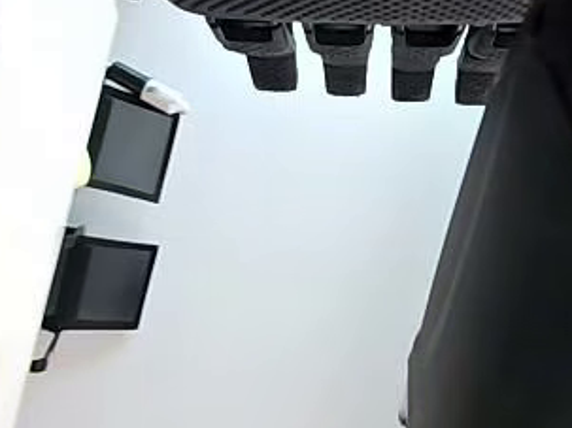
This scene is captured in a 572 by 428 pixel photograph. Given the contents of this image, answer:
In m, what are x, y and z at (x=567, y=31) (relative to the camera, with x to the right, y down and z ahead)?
(0.025, -0.016, 0.046)

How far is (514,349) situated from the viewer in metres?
0.051

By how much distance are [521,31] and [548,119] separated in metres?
0.012

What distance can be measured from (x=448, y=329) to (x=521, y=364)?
0.036 feet

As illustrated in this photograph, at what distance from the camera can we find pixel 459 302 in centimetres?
5.8

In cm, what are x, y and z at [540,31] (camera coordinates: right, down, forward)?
(2.4, -1.7, 4.9)

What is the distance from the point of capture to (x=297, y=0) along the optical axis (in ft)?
0.276

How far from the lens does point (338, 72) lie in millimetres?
150

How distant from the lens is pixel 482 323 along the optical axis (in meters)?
0.054

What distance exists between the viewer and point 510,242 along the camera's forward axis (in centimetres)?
5.0

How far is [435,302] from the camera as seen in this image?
7.0cm

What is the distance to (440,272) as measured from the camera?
71 mm

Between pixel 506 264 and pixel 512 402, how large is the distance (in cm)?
1.4

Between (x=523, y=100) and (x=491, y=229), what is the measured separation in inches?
0.51

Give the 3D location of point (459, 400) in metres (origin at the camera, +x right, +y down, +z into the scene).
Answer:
(0.018, 0.020, 0.058)

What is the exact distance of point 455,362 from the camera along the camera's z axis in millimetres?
58
